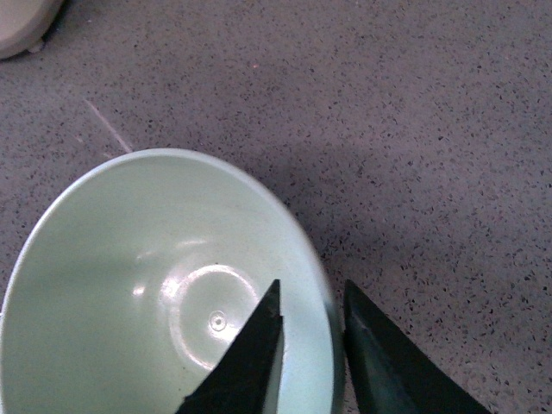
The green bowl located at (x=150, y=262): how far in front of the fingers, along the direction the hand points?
The green bowl located at (x=150, y=262) is 5.1 cm ahead.

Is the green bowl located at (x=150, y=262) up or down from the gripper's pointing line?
For pointing at the green bowl located at (x=150, y=262), the required vertical shift in the tool frame is down.

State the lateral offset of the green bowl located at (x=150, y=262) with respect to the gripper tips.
Estimate: 6.7 cm to the left.

